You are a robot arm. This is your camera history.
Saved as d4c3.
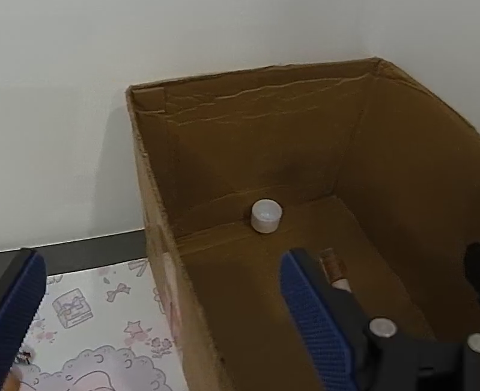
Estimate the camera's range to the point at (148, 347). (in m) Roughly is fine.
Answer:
0.36 m
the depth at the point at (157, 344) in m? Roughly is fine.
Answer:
0.36 m
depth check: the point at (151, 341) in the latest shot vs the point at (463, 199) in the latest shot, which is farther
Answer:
the point at (151, 341) in the latest shot
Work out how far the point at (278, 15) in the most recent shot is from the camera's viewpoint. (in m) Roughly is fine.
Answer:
0.31 m
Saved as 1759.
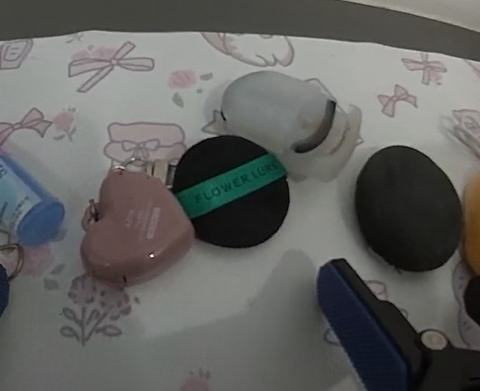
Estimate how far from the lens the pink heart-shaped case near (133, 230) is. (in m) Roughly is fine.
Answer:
0.10 m
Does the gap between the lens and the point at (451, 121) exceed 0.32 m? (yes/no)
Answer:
no
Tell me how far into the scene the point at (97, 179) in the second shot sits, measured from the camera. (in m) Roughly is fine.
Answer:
0.13 m
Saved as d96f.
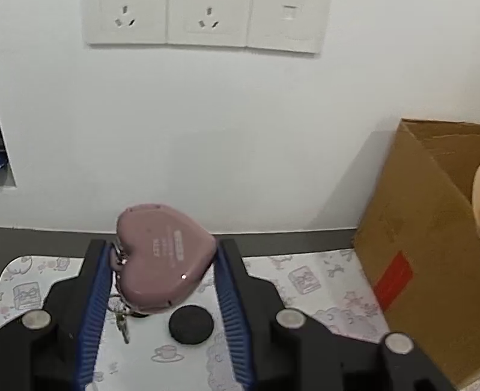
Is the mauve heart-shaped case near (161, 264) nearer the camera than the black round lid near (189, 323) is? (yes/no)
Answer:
yes
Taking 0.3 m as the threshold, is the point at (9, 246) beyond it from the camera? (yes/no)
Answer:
yes
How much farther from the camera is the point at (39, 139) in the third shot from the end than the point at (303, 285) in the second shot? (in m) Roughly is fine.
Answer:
0.18 m
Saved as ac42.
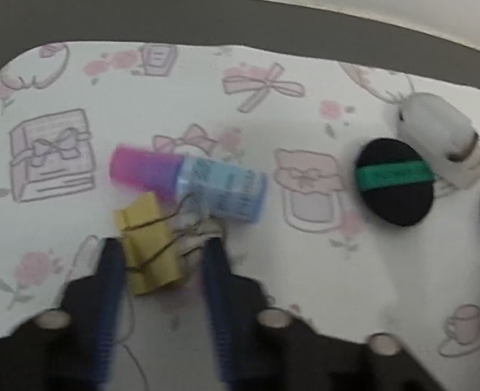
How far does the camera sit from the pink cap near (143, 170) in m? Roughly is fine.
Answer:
0.13 m
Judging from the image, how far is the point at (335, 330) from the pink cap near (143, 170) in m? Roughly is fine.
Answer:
0.09 m
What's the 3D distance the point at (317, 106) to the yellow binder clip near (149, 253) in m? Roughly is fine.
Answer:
0.11 m
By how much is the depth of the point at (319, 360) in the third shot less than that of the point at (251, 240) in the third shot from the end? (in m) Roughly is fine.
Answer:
0.06 m
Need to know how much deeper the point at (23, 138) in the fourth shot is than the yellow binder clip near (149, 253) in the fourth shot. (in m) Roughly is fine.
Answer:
0.02 m
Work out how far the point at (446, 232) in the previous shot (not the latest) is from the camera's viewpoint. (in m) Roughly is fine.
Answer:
0.36 m
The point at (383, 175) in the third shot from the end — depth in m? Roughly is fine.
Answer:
0.14 m
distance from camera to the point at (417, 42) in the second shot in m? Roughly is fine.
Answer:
0.22 m
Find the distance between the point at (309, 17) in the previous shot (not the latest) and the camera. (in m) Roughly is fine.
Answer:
0.36 m
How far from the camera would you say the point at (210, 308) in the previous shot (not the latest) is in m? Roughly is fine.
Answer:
0.46 m
